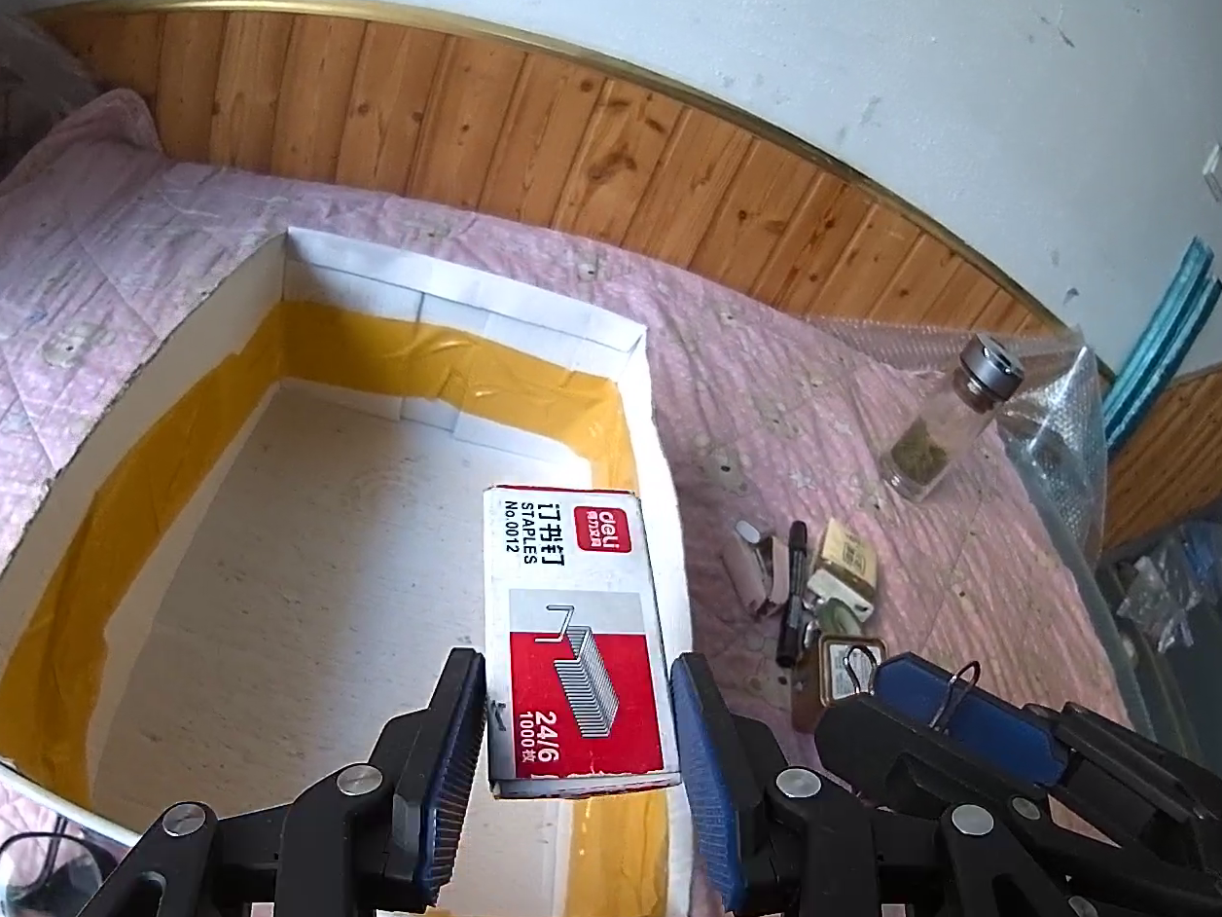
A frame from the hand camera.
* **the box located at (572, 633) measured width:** 1.4 inches
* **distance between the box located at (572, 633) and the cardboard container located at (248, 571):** 9.3 inches
